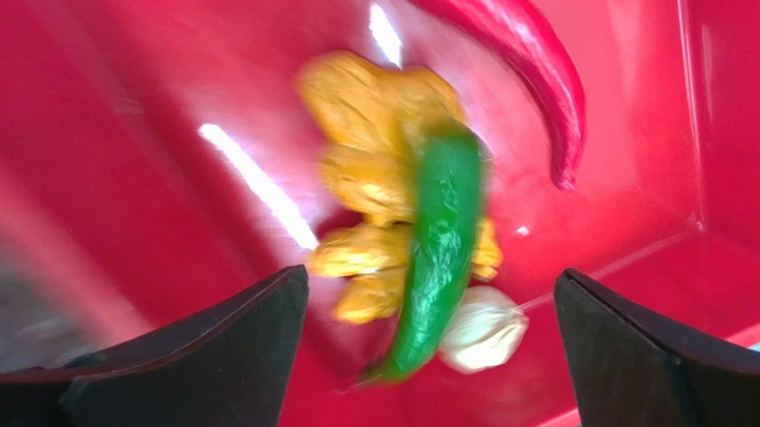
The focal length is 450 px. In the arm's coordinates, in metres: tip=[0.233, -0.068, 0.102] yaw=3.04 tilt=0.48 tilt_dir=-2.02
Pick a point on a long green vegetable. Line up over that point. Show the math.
Long green vegetable: pixel (449, 170)
Where the gripper would land: (414, 234)
Error right in the picture ≈ 0.015 m
Error up in the picture ≈ 0.025 m
Picture right, in the arm's axes = (cos(yaw), sin(yaw)) = (cos(3.04), sin(3.04)) = (-0.995, 0.101)
Picture up, in the arm's axes = (-sin(yaw), cos(yaw)) = (-0.101, -0.995)
Move = error right * picture right + error up * picture up = 0.015 * (-0.995, 0.101) + 0.025 * (-0.101, -0.995) = (-0.017, -0.023) m
Target = tip + move = (0.233, -0.068) + (-0.017, -0.023) = (0.216, -0.091) m
Length of the move = sqrt((-0.017)^2 + (-0.023)^2) = 0.029 m
Lined up already (within 0.02 m)? 0.029 >= 0.02, so no
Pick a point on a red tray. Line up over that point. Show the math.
Red tray: pixel (152, 216)
Where the gripper would land: (414, 234)
Error right in the picture ≈ -0.105 m
Error up in the picture ≈ 0.005 m
Picture right, in the arm's axes = (cos(yaw), sin(yaw)) = (cos(3.04), sin(3.04)) = (-0.995, 0.101)
Picture up, in the arm's axes = (-sin(yaw), cos(yaw)) = (-0.101, -0.995)
Move = error right * picture right + error up * picture up = -0.105 * (-0.995, 0.101) + 0.005 * (-0.101, -0.995) = (0.104, -0.016) m
Target = tip + move = (0.233, -0.068) + (0.104, -0.016) = (0.337, -0.084) m
Length of the move = sqrt(0.104^2 + (-0.016)^2) = 0.105 m
Lined up already (within 0.02 m)? 0.105 >= 0.02, so no
